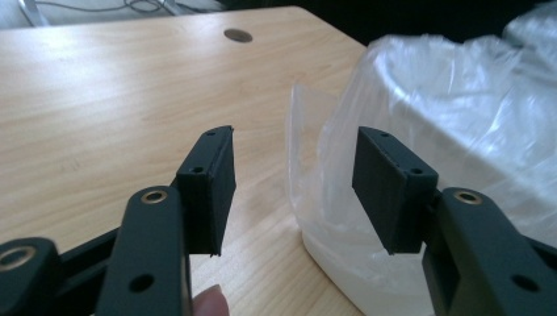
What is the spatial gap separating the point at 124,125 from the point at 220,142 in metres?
0.225

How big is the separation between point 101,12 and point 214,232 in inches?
80.04

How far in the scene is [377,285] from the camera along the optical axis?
0.195 meters

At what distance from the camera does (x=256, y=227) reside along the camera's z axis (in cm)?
23.9

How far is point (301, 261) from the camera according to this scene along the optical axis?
22.8 cm

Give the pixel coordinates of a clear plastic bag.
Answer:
(421, 112)

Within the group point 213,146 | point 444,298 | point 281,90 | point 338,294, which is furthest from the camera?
point 281,90

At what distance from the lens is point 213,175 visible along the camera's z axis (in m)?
0.079

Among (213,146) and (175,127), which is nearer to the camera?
(213,146)

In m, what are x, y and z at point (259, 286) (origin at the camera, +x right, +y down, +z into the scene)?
(-0.014, 0.093, 0.207)

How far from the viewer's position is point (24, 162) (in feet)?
0.740

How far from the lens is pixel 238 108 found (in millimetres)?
341

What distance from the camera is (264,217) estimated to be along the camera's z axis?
247mm

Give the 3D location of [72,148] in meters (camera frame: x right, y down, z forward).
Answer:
(-0.179, -0.009, 0.246)

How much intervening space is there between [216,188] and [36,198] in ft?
0.677

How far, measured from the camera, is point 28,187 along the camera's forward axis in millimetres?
213

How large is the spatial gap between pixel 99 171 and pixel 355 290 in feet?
0.738

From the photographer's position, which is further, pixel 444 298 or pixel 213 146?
pixel 213 146
